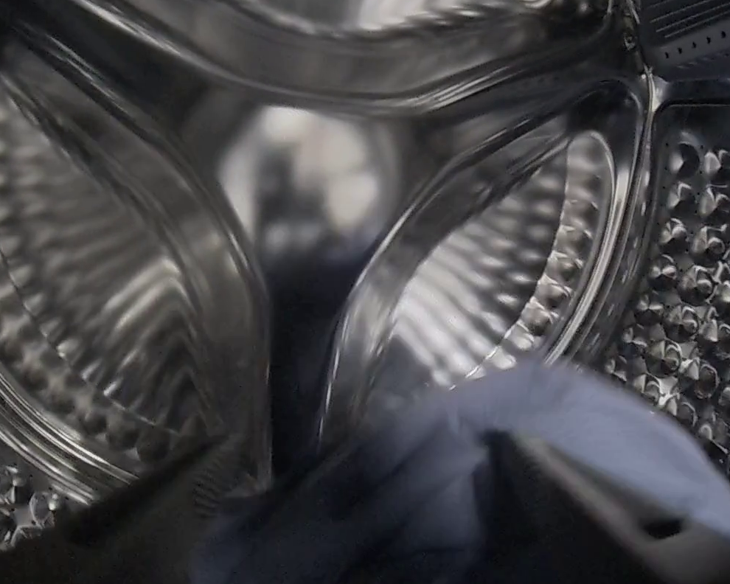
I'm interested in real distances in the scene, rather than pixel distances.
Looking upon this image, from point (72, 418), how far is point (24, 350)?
0.05 metres

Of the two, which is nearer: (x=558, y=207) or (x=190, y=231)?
(x=190, y=231)

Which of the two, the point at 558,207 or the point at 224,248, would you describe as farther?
the point at 558,207

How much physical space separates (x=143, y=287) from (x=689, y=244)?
334mm

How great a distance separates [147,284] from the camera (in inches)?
7.45

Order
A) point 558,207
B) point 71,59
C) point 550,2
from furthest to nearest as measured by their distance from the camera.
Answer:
point 558,207 → point 550,2 → point 71,59

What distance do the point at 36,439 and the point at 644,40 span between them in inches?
17.65

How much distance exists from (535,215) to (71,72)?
0.918 feet

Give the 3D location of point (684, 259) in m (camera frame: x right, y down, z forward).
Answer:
(0.212, -0.015, 0.209)

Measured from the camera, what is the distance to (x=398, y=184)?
0.604 feet

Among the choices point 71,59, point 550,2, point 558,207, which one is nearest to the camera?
point 71,59

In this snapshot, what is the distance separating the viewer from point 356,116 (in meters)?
0.17

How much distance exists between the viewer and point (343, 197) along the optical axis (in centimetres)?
18.3

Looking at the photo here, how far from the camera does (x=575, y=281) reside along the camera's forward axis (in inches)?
10.43

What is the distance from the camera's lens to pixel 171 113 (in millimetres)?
152

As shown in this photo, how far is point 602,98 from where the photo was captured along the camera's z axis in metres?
0.20

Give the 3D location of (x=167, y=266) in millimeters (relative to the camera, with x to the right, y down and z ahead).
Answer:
(-102, -11, 186)

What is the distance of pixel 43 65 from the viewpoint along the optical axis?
13.2 cm

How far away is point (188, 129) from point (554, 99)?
0.665 feet

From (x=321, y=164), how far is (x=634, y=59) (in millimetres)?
226

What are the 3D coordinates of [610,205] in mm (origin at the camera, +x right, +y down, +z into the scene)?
(181, -59, 248)

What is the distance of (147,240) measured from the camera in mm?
178
